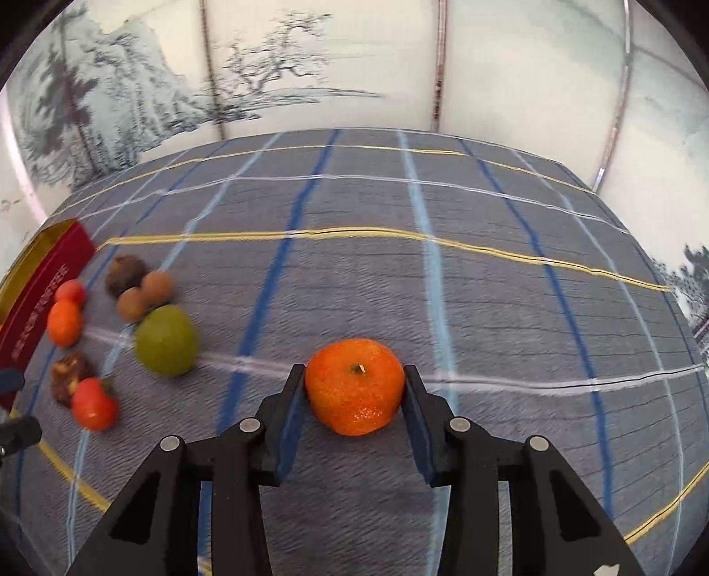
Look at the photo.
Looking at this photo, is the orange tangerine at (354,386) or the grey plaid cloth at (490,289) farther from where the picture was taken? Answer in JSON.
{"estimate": "grey plaid cloth"}
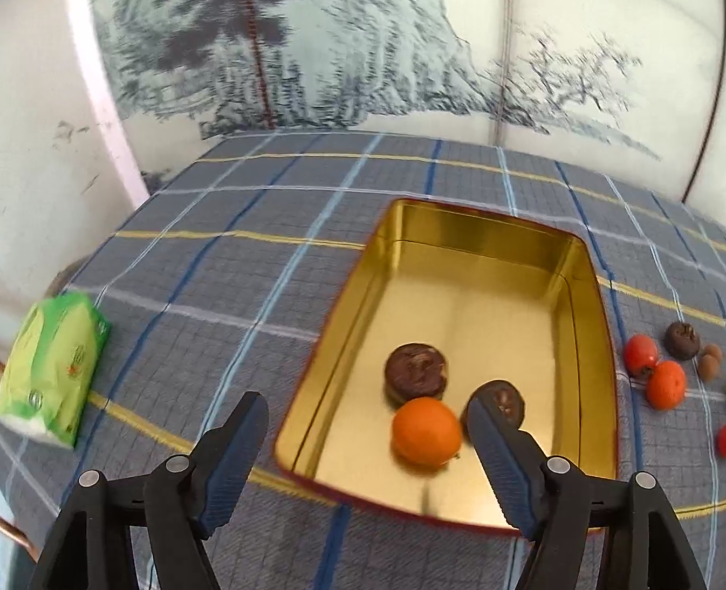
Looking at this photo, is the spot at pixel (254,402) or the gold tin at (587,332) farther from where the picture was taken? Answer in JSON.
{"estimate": "gold tin at (587,332)"}
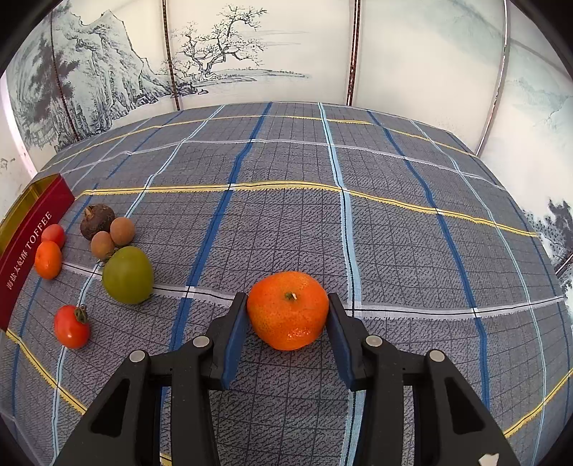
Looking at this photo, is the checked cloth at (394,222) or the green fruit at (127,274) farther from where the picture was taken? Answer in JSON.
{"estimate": "checked cloth"}
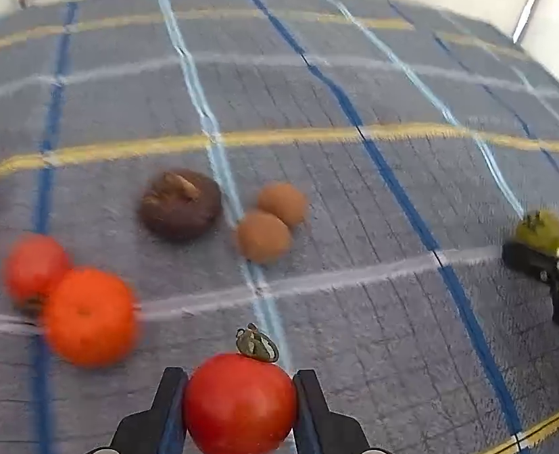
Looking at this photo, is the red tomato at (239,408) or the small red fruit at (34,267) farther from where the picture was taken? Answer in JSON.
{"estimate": "small red fruit"}
